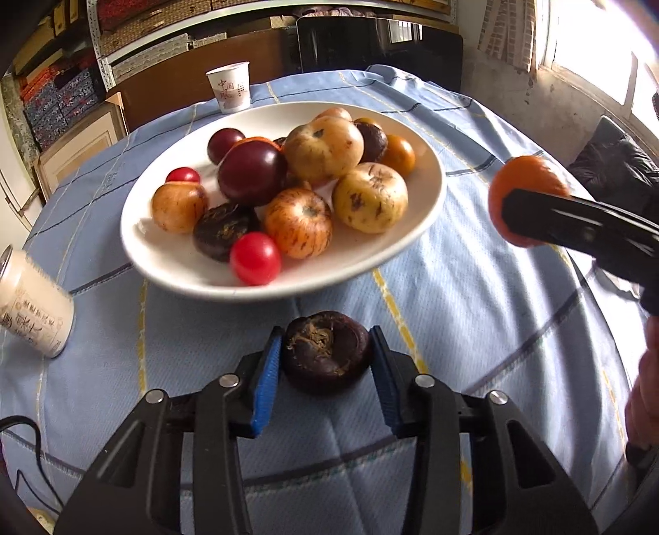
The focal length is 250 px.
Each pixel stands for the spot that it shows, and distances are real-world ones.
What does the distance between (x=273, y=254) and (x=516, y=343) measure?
0.15 meters

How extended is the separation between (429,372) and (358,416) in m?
0.04

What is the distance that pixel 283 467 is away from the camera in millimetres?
91

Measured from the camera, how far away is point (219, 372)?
0.12 metres

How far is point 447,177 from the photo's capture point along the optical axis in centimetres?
21.1

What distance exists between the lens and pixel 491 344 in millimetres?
120

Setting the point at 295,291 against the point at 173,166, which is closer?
the point at 295,291

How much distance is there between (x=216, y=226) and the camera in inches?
5.29

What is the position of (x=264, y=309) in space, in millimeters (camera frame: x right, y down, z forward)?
(-35, 22, 139)

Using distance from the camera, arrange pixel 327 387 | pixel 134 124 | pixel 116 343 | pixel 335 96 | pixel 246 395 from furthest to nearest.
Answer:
pixel 134 124 > pixel 335 96 > pixel 116 343 > pixel 327 387 > pixel 246 395

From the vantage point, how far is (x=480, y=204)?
188 millimetres

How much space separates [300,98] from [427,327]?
1.353ft

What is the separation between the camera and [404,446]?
0.09 m

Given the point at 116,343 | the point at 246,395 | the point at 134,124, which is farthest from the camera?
the point at 134,124

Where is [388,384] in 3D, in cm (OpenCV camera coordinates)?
(2.2, 4.0, 8.1)

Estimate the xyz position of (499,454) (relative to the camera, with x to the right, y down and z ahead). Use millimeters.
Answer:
(46, 49, 42)

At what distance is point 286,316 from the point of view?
0.448 feet

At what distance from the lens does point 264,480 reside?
8.6cm

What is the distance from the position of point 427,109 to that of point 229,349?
1.244 feet

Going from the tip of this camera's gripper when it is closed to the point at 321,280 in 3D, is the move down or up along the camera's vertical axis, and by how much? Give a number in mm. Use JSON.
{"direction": "up", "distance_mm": 31}

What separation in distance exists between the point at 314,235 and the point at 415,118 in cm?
29.0

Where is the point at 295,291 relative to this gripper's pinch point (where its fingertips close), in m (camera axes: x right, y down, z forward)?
(-0.012, -0.026, -0.026)

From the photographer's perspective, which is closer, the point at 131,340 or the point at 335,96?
the point at 131,340

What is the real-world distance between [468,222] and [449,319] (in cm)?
9.1

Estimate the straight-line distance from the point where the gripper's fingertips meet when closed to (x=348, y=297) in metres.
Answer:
0.03

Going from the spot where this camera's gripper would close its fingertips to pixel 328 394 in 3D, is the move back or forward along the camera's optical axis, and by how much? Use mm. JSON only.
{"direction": "back", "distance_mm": 29}
